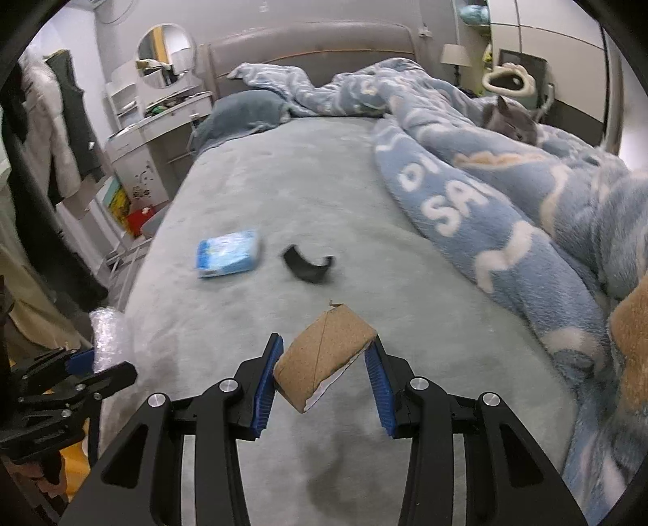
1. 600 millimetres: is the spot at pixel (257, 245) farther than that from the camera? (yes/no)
No
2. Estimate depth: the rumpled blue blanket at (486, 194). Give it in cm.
Approx. 19.6 centimetres
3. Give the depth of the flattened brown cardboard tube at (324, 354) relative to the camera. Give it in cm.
Approx. 8.3 centimetres
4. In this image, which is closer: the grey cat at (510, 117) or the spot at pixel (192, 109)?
The grey cat at (510, 117)
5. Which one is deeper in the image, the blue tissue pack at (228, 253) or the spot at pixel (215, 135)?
The spot at pixel (215, 135)
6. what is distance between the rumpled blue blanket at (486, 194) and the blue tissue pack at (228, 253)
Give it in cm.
Approx. 27.8 centimetres
